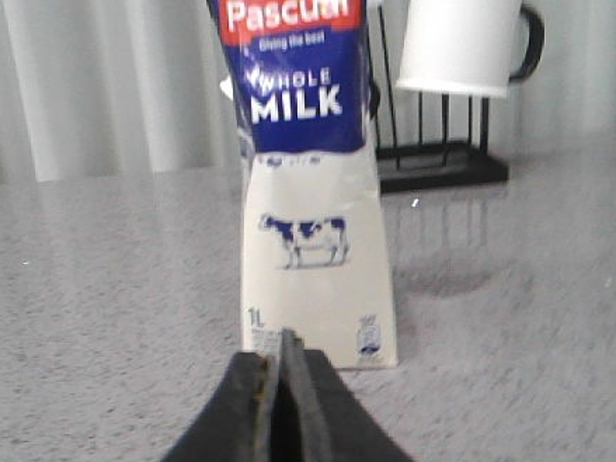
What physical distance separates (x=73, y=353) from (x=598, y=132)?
63.9 centimetres

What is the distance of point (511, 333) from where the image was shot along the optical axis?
0.356 metres

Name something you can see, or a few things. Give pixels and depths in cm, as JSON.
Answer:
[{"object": "milk carton", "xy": [310, 156], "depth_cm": 28.2}]

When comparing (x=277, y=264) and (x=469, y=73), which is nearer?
(x=277, y=264)

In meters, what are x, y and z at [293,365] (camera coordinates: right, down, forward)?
(-0.002, 0.022, 0.112)

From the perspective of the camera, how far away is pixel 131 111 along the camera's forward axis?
773 millimetres

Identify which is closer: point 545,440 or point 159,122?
point 545,440

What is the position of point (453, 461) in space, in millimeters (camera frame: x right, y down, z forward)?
(55, 86, 262)

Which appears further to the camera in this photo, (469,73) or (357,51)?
(469,73)

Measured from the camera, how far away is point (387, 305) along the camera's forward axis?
12.53 inches

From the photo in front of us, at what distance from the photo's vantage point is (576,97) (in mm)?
798

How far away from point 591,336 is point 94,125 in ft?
1.955

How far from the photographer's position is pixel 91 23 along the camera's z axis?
74.2 centimetres

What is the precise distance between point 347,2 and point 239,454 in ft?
0.722

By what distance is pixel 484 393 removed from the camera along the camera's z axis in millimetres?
304

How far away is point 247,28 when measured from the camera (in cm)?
27.4

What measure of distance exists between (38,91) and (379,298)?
56.7cm

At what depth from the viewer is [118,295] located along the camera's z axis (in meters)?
0.442
